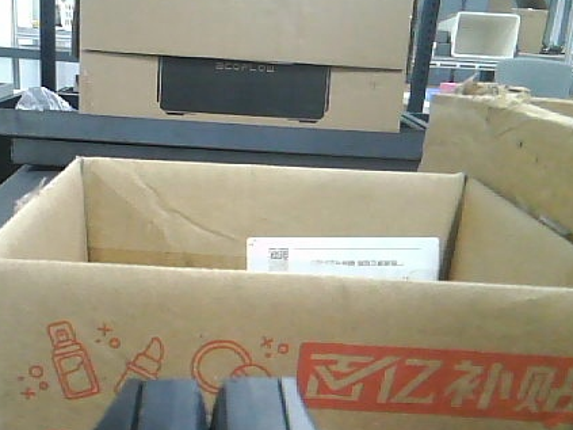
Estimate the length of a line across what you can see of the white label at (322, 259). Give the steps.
Physical size ≈ 10.1 cm
Endpoints: (247, 259), (442, 259)
Size in the image = 442 - 247 = 195 px
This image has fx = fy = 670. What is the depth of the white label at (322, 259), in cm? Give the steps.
Depth = focal length × physical size / size in the image = 670 × 10.1 / 195 = 34.7 cm
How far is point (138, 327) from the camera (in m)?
0.206
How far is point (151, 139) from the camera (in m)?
0.914
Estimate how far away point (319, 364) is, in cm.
20.9
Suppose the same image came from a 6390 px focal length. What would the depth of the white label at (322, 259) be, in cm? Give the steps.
Depth = focal length × physical size / size in the image = 6390 × 10.1 / 195 = 331.0 cm
